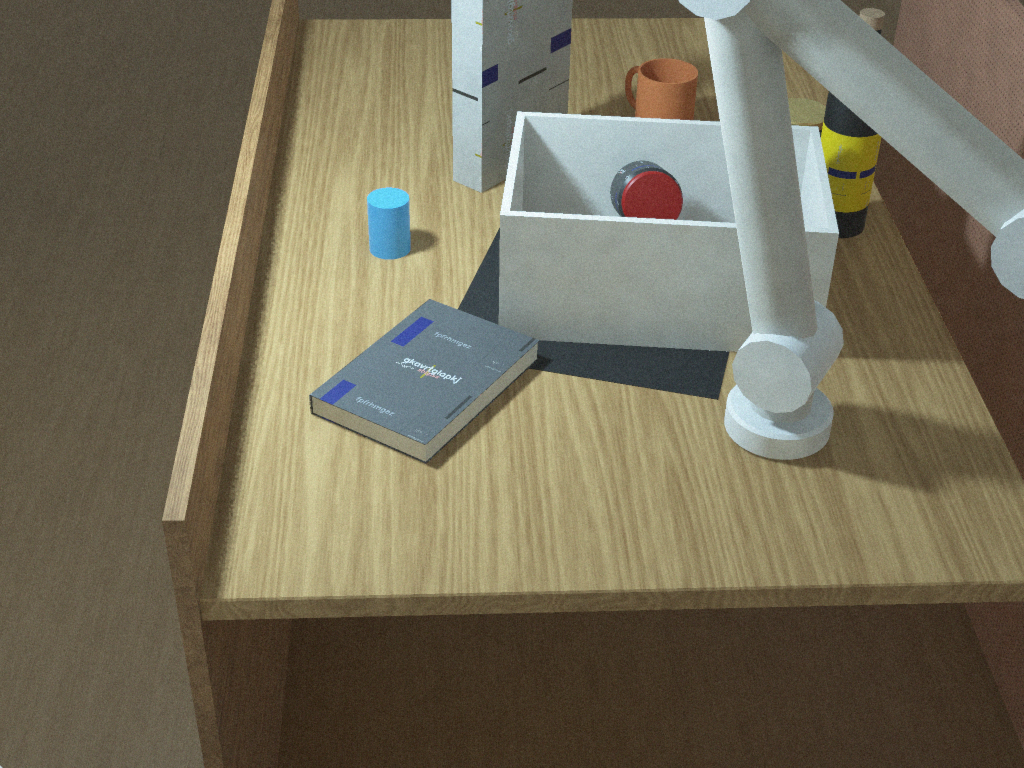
**Question:** Need depth of the jar at (646, 192) from the camera. In centimeters, please. No need to be exact. Write numbers in words.
**Answer:** one hundred seventy-six centimetres

**Question:** What is the depth value of the cylinder at (389, 223), in centimeters? No need to be exact. Write numbers in words.
**Answer:** one hundred eighty-six centimetres

**Question:** Camera distance of the book at (425, 379), in centimeters? No need to be exact. Write numbers in words.
**Answer:** one hundred sixty-four centimetres

**Question:** How far does the camera sit from the spot at pixel (352, 369), in centimeters? No need to be exact. Write numbers in words.
**Answer:** one hundred sixty-five centimetres

**Question:** What is the distance between the camera and the spot at pixel (673, 327), in centimeters? No need to be exact. Write numbers in words.
**Answer:** one hundred seventy-two centimetres

**Question:** Checking: how far is the mug at (663, 89) from my camera right now, in centimeters? No need to be exact. Write numbers in words.
**Answer:** two hundred ten centimetres

**Question:** closest to cam between the spot at pixel (8, 206) and the spot at pixel (666, 257)?
**Answer:** the spot at pixel (666, 257)

**Question:** Which is closer to where the photo was taken from, the spot at pixel (752, 123) or the spot at pixel (927, 270)?
**Answer:** the spot at pixel (752, 123)

